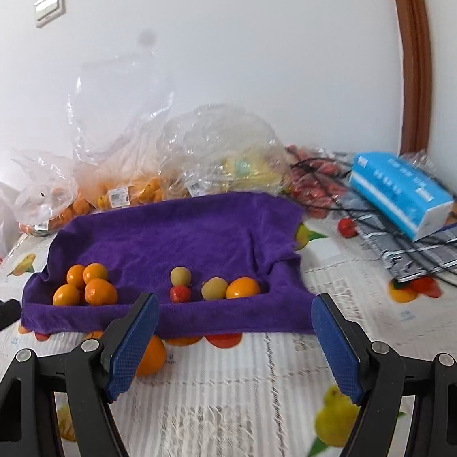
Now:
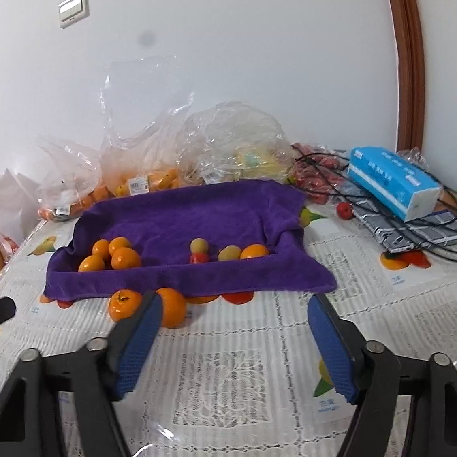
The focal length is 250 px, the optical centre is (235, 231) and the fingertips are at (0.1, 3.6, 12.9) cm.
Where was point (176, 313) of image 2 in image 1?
[156, 358]
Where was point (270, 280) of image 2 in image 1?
[260, 322]
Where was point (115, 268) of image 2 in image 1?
[88, 303]
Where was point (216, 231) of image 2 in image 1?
[202, 253]
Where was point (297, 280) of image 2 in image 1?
[293, 322]
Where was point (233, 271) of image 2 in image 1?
[217, 313]
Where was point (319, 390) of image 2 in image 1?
[313, 451]
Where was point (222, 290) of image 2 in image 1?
[206, 332]
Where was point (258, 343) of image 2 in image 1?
[246, 396]
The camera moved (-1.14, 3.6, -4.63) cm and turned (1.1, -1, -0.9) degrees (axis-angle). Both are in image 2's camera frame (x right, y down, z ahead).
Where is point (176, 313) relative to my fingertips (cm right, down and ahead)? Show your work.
Same point in image 1: (156, 358)
Lens distortion: too large to triangulate
Estimated depth ~ 23.5 cm
Right of the camera ~ -5.8 cm
Down from the camera ~ 8.2 cm
From the fingertips = (right, down, depth) - fingertips = (-5.8, 8.2, 23.5) - (0.1, 3.6, 12.9) = (-5.9, 4.6, 10.6) cm
If I closed now, would that point be between the fingertips? no
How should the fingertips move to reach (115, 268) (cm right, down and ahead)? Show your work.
Same point in image 1: (88, 303)
Lens distortion: too large to triangulate
Estimated depth ~ 28.6 cm
Right of the camera ~ -15.1 cm
Down from the camera ~ 4.6 cm
From the fingertips = (right, down, depth) - fingertips = (-15.1, 4.6, 28.6) - (0.1, 3.6, 12.9) = (-15.2, 1.0, 15.7) cm
If I closed now, would that point be between the fingertips? no
